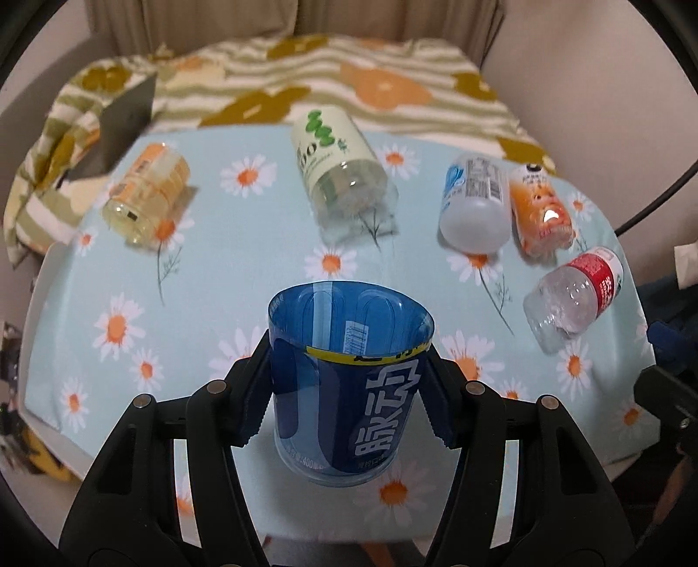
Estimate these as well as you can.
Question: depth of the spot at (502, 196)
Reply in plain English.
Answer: The spot at (502, 196) sits 18.0 cm from the camera.

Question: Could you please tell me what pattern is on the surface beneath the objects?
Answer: The surface is light blue with a pattern of white daisies that have orange centres.

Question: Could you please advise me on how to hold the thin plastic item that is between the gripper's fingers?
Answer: Gently, without squeezing too hard.

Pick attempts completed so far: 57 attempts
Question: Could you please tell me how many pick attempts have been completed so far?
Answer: So far, 57 attempts have been completed.

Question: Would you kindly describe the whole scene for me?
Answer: A black gripper is holding a blue plastic container with white lettering above a table with a floral cover. Several clear or coloured plastic bottle-like pieces lie further back on the table. Behind them are a striped, flower-patterned fabric and some curtains.

